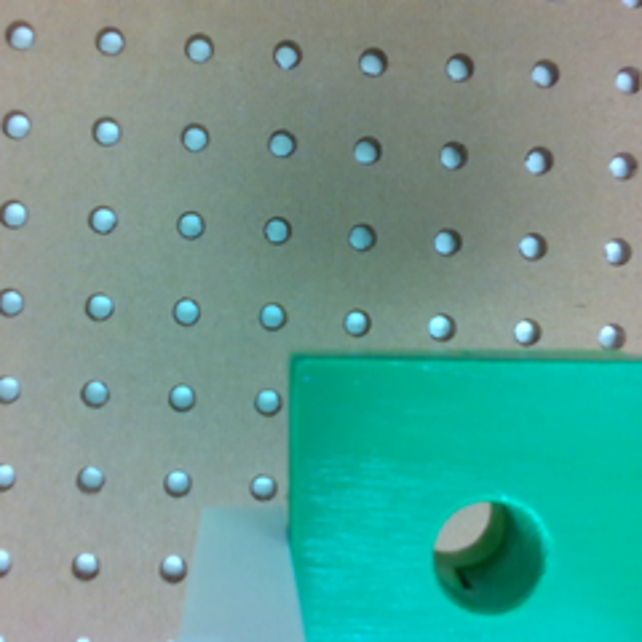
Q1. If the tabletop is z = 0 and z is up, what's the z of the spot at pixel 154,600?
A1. 0 mm

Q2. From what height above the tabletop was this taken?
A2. 240 mm

